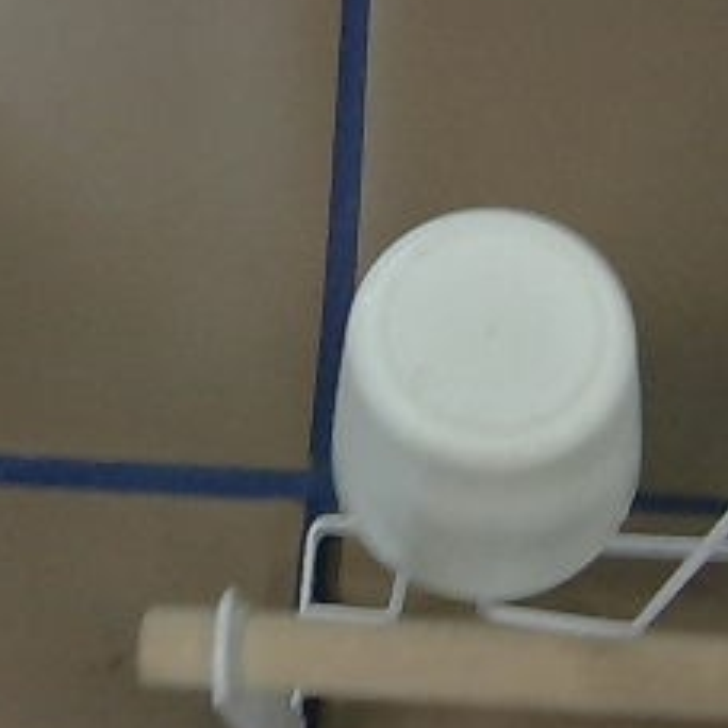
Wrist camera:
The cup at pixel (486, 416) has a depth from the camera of 288 millimetres.
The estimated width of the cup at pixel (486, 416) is 60 millimetres.
